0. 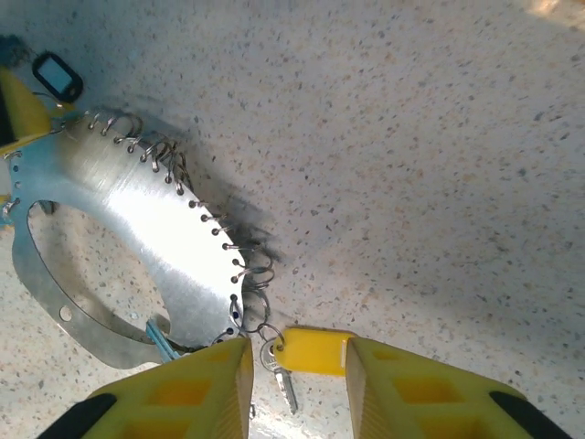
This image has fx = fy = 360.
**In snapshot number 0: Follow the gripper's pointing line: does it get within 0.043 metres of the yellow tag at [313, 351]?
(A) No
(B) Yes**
A

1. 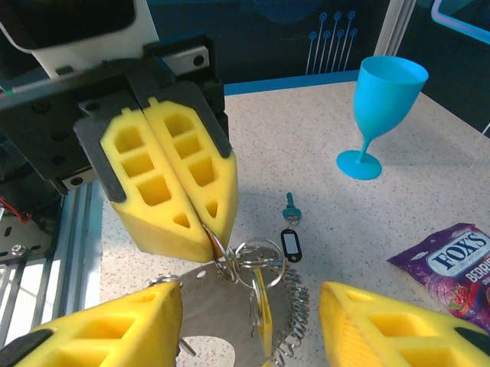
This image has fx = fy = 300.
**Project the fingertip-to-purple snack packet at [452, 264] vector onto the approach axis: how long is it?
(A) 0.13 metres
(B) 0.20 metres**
B

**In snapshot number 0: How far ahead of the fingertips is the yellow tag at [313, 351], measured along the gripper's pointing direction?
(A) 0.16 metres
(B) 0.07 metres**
B

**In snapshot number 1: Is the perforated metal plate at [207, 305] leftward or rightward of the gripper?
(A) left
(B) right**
A

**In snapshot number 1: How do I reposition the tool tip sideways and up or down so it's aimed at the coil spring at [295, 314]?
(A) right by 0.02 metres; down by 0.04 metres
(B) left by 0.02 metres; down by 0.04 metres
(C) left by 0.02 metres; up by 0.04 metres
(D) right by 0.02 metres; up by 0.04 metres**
A

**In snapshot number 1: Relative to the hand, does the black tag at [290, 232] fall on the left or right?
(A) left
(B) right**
B

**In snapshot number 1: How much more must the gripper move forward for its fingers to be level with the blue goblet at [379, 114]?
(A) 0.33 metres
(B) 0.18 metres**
A

